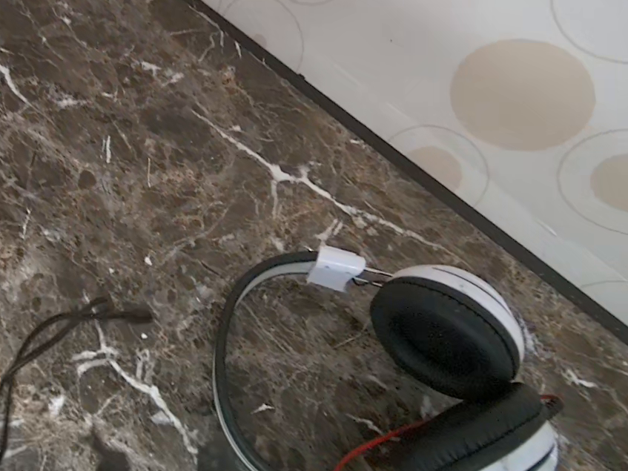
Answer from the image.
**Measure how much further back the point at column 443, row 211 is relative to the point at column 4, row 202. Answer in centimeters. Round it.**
18

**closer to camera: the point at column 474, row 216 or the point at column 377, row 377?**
point at column 377, row 377

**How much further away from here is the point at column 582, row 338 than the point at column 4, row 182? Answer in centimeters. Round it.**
19

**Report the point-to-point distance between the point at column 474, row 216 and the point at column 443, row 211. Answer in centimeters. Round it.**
4

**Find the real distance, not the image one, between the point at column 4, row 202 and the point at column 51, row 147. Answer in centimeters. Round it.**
6

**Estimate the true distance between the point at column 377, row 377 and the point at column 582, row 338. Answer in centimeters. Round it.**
21

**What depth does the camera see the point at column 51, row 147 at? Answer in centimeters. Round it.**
39

